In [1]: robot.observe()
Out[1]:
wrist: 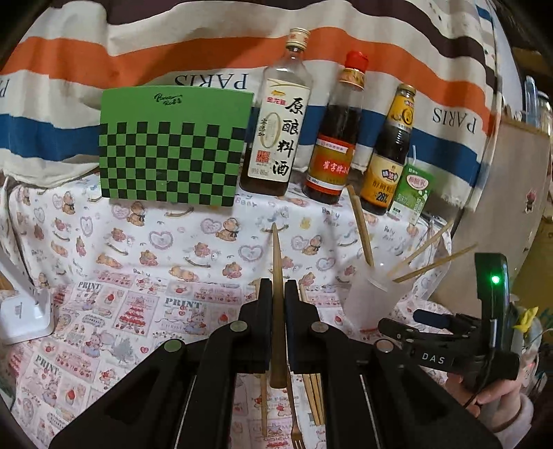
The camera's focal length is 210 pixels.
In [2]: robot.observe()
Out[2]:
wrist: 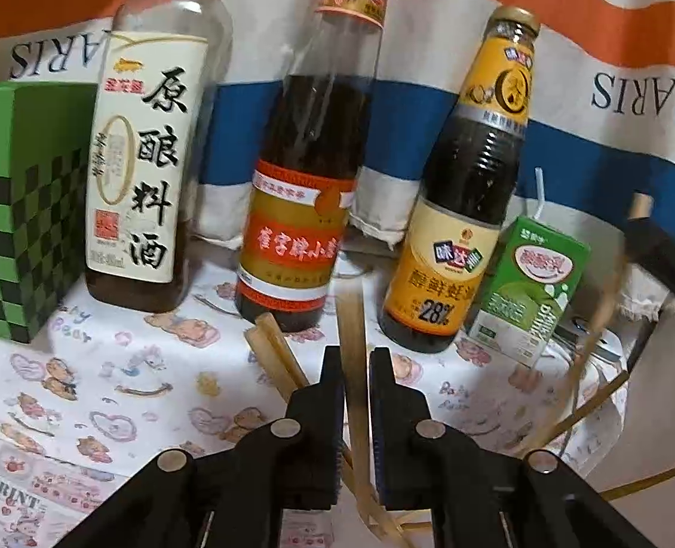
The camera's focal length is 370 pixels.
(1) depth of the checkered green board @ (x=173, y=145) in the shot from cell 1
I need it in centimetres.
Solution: 19.0 cm
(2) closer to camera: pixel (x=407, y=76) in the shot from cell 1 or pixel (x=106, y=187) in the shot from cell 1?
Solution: Pixel (x=106, y=187) in the shot from cell 1
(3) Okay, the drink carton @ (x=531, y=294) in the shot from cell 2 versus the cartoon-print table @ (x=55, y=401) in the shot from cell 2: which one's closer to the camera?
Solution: The cartoon-print table
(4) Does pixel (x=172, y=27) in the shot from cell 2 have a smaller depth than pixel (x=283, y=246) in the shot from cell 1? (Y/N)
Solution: Y
